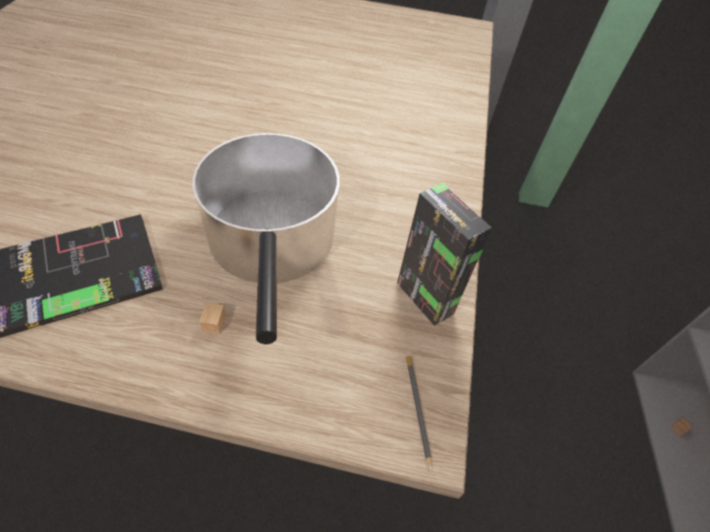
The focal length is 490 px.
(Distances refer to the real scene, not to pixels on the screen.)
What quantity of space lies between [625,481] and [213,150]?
1297 mm

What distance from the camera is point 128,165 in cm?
83.0

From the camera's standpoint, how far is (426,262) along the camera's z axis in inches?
24.64

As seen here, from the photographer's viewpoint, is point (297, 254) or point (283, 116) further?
point (283, 116)

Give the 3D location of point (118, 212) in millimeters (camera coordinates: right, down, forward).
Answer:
(-372, -84, 762)

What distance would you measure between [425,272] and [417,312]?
0.253ft

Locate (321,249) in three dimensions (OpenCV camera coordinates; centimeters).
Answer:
(-4.8, -2.3, 70.2)

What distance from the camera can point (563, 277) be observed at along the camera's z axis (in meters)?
1.69

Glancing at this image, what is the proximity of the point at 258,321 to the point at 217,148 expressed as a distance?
1.051 feet

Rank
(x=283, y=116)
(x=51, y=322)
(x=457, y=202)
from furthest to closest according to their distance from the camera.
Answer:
1. (x=283, y=116)
2. (x=51, y=322)
3. (x=457, y=202)

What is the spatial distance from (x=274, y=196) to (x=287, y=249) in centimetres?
19.0

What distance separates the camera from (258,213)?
77.9 cm

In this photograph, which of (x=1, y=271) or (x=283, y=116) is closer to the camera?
(x=1, y=271)

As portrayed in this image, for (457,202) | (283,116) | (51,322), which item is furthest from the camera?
(283,116)

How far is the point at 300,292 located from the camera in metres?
0.69

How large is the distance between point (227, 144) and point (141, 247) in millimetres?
197

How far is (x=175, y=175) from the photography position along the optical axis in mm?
825

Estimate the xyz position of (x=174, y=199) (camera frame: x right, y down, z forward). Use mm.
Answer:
(-295, -109, 790)

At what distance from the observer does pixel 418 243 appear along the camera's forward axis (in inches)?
24.59

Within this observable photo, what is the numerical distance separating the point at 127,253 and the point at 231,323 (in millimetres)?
194

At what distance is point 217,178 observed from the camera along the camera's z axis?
0.73m

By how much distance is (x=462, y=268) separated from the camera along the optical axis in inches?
23.10
